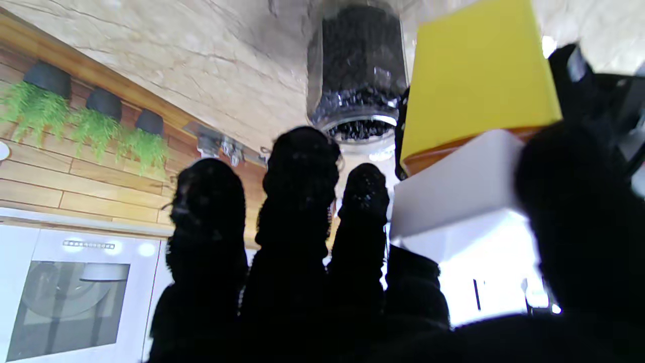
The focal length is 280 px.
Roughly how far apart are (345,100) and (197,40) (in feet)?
0.655

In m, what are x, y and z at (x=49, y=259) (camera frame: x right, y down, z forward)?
(-0.391, 0.113, 0.388)

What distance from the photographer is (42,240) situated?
1.265 ft

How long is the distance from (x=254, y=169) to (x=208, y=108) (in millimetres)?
371

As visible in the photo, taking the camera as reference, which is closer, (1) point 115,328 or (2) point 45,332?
(2) point 45,332

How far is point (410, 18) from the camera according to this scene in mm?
311

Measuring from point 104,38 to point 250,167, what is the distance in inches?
19.89

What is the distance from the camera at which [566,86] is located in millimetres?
126

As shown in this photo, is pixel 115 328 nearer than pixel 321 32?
No

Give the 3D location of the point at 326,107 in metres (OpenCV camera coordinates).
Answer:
(0.005, -0.073, 0.278)

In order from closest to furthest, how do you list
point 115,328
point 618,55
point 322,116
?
point 322,116 < point 618,55 < point 115,328

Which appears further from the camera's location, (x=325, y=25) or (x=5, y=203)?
(x=5, y=203)

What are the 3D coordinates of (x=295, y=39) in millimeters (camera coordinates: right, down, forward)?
(-32, -168, 327)

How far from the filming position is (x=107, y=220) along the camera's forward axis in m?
0.461

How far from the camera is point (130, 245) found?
1.588 ft

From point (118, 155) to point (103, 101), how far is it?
0.103 metres

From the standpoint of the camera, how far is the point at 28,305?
0.359m

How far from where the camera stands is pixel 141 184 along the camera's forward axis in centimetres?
52.7

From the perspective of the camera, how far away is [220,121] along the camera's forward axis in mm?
497

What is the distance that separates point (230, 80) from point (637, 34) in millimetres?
523

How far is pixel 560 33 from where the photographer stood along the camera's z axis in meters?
0.328

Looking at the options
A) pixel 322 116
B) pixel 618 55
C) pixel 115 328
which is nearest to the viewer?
pixel 322 116

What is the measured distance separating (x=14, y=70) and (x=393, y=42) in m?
0.550
